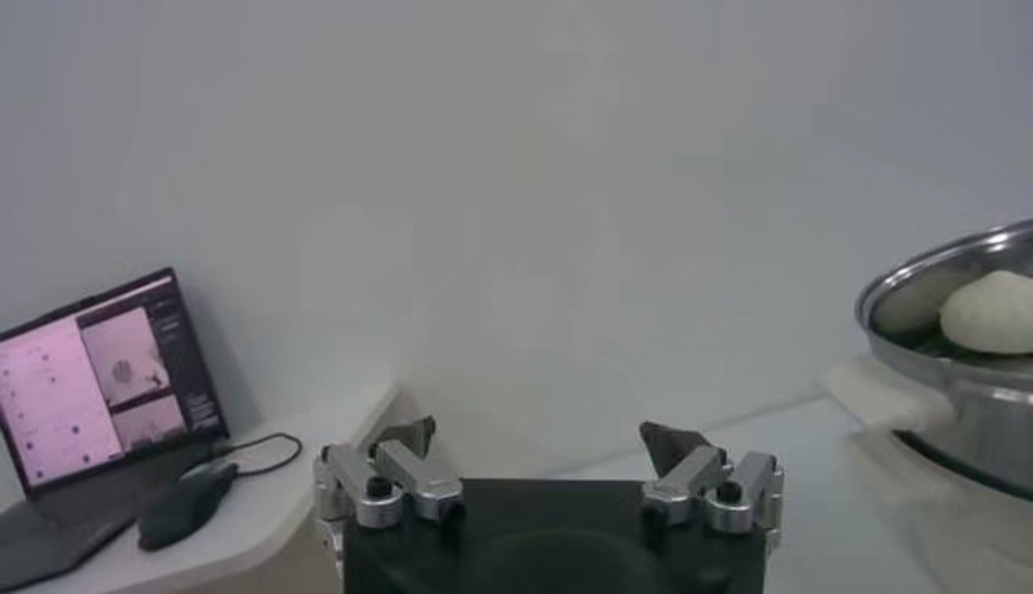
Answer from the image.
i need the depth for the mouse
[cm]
49.8 cm
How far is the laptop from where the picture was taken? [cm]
75.6 cm
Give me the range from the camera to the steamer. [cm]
28.2 cm
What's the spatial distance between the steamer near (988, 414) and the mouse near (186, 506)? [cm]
62.2 cm
